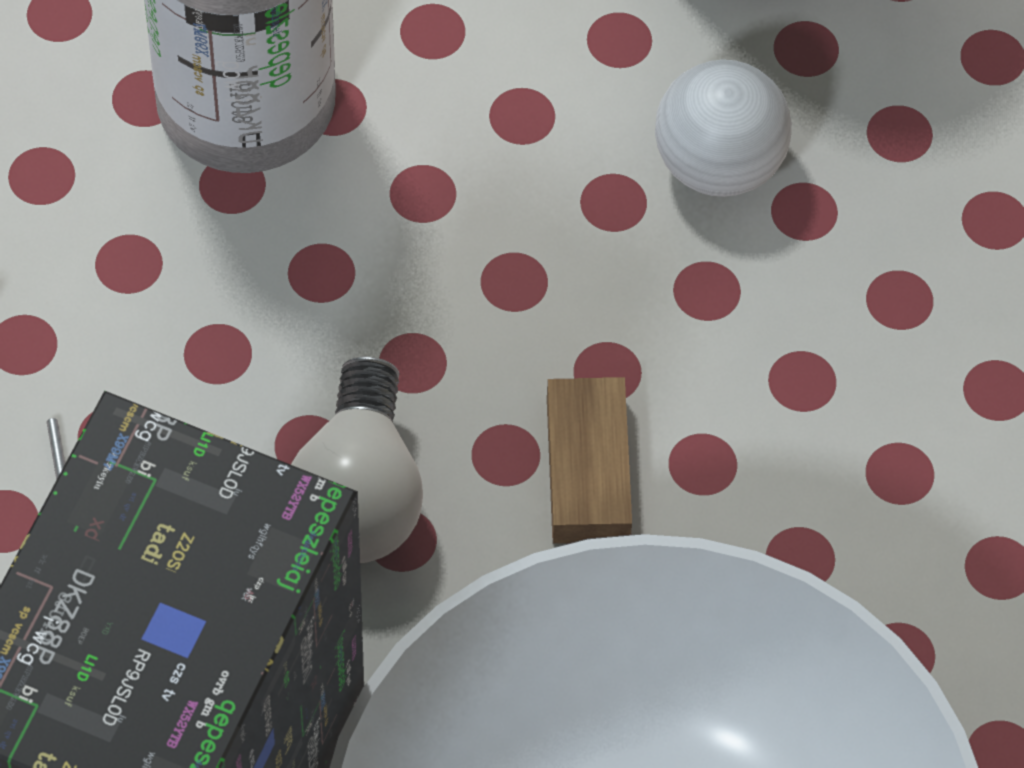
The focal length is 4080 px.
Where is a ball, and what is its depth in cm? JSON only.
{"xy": [723, 128], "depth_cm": 116.9}
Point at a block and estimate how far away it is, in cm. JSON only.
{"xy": [588, 459], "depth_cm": 114.8}
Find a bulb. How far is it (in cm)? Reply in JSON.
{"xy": [369, 456], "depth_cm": 111.9}
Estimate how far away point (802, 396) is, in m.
1.172
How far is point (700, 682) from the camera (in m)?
1.110
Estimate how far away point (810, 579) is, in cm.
108.3
